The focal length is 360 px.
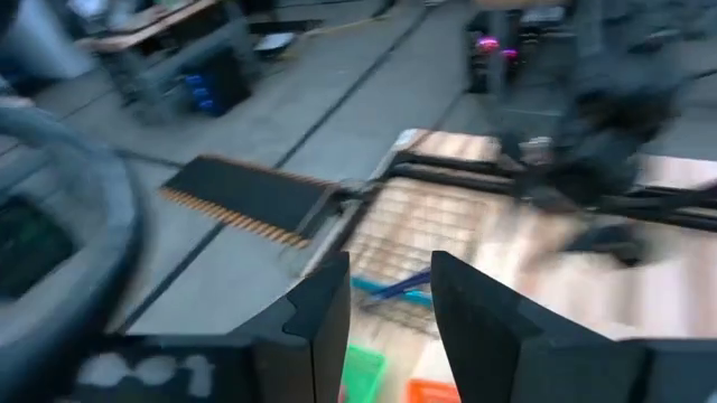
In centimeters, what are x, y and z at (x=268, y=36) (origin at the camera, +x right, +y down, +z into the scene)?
(-110.1, -200.2, 427.7)

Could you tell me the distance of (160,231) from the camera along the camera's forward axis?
2263 millimetres

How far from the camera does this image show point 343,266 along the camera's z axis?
0.093 m

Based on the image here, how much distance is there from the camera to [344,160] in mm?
2404

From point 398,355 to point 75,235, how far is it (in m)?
2.665

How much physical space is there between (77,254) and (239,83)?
1.939m

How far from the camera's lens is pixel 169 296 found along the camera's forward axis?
1.850 meters

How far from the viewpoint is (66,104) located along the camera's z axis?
14.040ft

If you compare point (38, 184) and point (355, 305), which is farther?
point (38, 184)

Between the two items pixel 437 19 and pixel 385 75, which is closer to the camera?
pixel 385 75

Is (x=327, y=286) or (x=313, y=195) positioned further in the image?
(x=313, y=195)

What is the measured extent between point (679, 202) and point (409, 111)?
7.240ft

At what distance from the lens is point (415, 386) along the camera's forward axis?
0.465 m

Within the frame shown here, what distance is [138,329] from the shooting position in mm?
1731

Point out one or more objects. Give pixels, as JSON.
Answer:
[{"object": "wire bin", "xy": [420, 242]}]

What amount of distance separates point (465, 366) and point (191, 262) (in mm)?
2167

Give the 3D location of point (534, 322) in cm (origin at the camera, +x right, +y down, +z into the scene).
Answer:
(3.1, 2.1, 6.4)

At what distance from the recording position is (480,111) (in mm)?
2471
